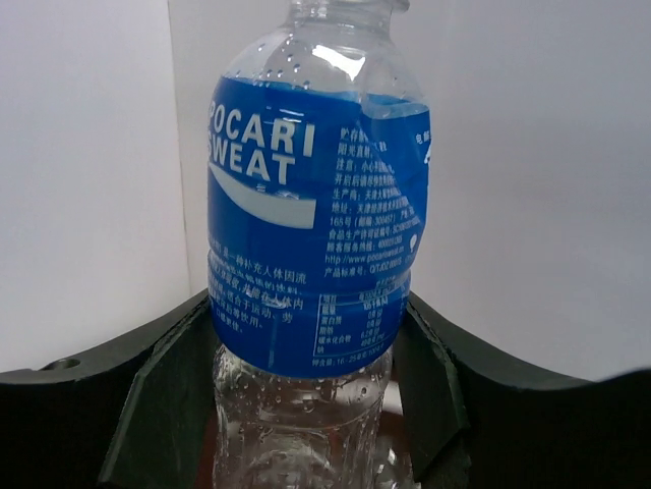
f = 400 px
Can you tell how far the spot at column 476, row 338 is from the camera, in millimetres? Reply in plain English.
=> From the viewpoint of this photo, the spot at column 476, row 338 is 95 millimetres away.
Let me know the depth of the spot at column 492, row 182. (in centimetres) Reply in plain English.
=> The range from the camera to the spot at column 492, row 182 is 33.0 centimetres.
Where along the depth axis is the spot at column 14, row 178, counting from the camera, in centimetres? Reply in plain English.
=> From the lens, the spot at column 14, row 178 is about 44.0 centimetres away.
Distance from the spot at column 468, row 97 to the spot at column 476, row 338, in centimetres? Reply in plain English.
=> The Euclidean distance from the spot at column 476, row 338 to the spot at column 468, row 97 measures 28.3 centimetres.
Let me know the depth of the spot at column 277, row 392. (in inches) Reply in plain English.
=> The spot at column 277, row 392 lies at roughly 4.4 inches from the camera.
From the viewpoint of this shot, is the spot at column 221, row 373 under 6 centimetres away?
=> No.
